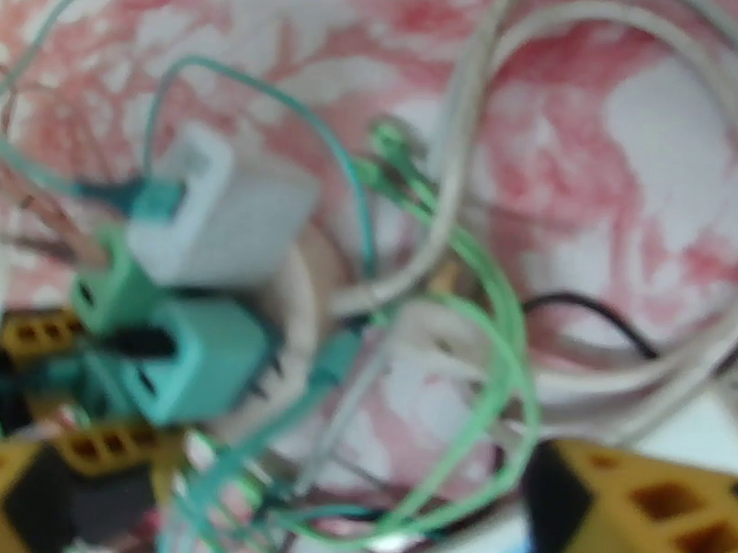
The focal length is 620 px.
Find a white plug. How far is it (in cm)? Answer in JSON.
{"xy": [245, 207], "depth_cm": 19.3}
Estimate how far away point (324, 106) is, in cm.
26.1
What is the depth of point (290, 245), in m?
0.220
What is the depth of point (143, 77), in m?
0.338
